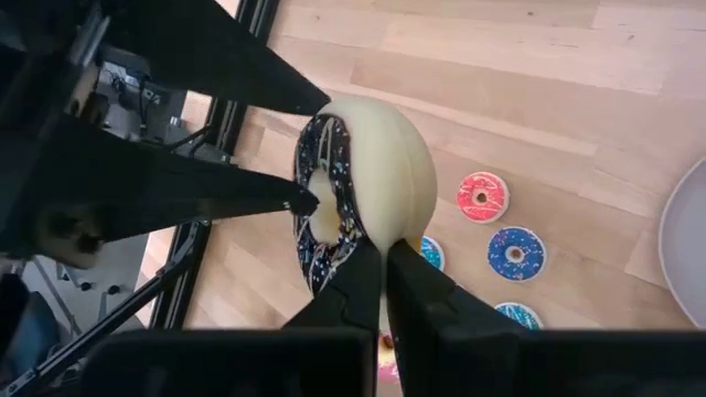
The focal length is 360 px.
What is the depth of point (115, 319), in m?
0.55
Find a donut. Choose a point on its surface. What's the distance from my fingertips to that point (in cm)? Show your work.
Where the fingertips would meet: at (386, 259), depth ~ 10.9 cm
Donut: at (483, 193), depth ~ 35.0 cm
Ahead = object depth - fingertip depth = 35.0 - 10.9 = 24.1 cm
Right of the fingertips ~ 12.0 cm
Down from the fingertips ~ -2.3 cm
Distance = sqrt(ahead**2 + right**2 + down**2) = sqrt(24.1**2 + 12.0**2 + (-2.3)**2) = 27.0 cm
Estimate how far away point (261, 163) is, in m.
0.56
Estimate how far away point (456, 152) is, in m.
0.38
